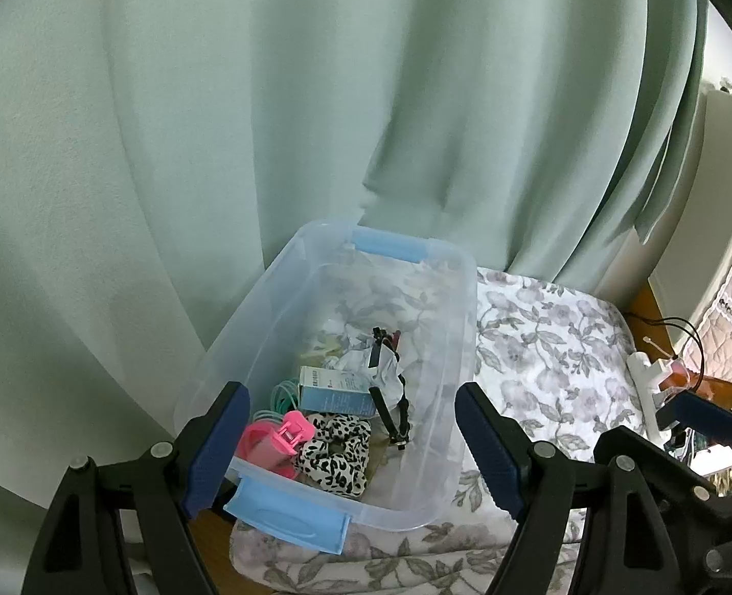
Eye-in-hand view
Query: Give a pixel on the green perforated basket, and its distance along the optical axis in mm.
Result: I can't spot any green perforated basket.
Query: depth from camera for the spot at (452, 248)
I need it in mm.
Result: The depth is 355 mm.
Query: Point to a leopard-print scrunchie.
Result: (336, 444)
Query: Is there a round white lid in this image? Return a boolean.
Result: false
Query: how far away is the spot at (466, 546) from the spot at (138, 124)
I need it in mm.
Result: They're about 492 mm apart.
